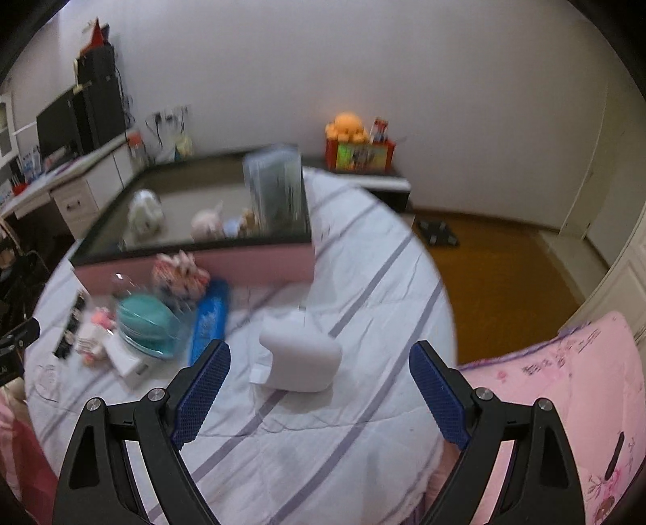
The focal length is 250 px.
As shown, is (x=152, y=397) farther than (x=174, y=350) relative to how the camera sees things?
No

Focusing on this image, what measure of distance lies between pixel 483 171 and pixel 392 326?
1782 mm

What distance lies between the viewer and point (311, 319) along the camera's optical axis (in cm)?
20.6

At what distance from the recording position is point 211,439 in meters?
0.13

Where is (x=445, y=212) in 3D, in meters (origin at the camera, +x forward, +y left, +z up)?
(1.609, -0.936, 0.472)

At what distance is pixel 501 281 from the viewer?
4.061 ft

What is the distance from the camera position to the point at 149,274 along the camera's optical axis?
0.650ft

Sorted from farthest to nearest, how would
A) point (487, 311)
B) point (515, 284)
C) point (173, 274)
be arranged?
point (515, 284) > point (487, 311) > point (173, 274)

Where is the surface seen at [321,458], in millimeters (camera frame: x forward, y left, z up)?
(130, -2, -117)

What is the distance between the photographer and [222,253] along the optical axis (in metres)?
0.20

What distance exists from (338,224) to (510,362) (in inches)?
17.39

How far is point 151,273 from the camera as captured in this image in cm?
19.8

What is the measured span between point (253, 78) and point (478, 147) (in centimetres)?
141.1

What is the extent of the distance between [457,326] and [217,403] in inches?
45.01

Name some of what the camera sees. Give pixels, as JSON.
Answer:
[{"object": "pink quilt", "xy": [565, 395]}]

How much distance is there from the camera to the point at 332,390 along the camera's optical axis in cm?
16.4

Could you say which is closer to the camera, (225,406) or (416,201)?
(225,406)

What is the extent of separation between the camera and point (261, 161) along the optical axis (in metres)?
0.22
